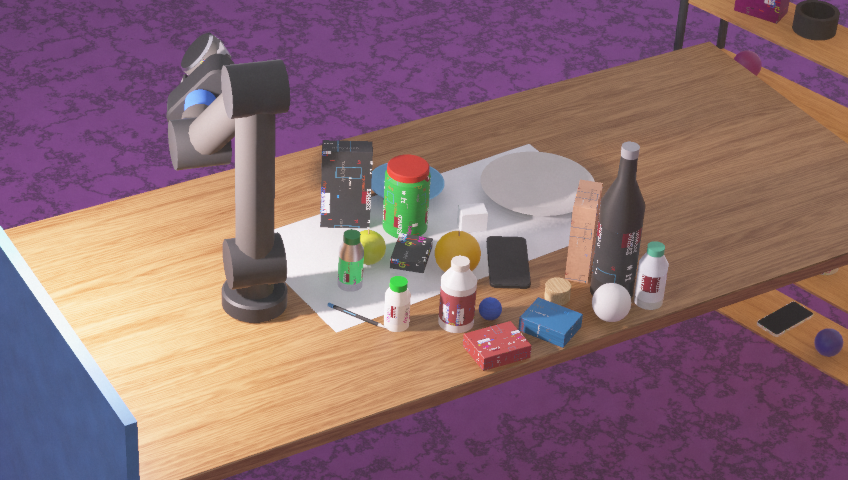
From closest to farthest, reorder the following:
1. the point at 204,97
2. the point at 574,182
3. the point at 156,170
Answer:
1. the point at 204,97
2. the point at 574,182
3. the point at 156,170

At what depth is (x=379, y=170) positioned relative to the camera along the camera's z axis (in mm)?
3698

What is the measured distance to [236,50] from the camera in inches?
222.66

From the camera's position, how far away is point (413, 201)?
11.489 feet

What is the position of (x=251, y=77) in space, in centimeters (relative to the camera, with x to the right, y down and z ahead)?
(-26.9, -25.4, 308.7)

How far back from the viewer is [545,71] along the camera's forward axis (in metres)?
5.65

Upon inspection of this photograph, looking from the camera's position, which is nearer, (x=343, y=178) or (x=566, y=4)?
(x=343, y=178)

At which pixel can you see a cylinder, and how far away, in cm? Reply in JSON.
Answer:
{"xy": [557, 291], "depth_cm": 340.5}

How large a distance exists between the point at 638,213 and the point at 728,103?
758mm

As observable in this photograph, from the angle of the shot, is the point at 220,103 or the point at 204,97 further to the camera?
the point at 204,97

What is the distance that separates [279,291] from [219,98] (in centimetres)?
36.8

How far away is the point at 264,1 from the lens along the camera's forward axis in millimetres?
5901

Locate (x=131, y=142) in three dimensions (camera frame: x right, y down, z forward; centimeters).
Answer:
(-77.4, -25.8, 523.3)

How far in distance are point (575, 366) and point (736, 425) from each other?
0.40 metres

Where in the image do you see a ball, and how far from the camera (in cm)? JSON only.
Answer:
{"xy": [611, 302], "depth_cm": 334.5}

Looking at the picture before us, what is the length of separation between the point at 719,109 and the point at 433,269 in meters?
0.83

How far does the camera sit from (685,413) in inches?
174.86

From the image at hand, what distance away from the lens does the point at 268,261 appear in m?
3.29

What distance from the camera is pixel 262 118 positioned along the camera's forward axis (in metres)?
3.12
